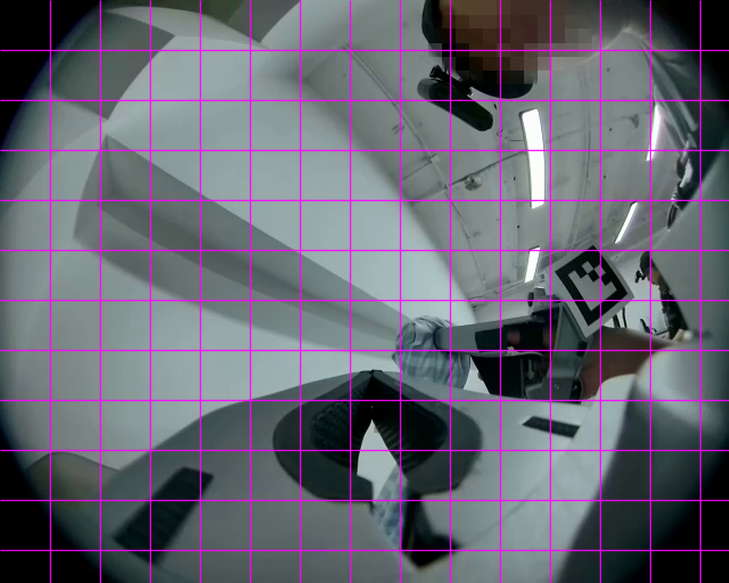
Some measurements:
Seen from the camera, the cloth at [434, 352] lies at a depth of 18 centimeters.
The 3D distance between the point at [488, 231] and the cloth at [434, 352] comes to 311 centimeters.
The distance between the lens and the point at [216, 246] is 33 centimeters.
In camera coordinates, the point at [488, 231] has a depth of 241 centimeters.
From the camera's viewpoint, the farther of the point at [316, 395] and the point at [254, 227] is the point at [254, 227].
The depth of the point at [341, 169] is 69 centimeters.
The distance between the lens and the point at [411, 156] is 142 centimeters.
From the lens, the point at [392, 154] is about 142 centimeters away.
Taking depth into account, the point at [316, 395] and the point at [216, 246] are 45 centimeters apart.
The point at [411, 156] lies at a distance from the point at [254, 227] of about 177 centimeters.
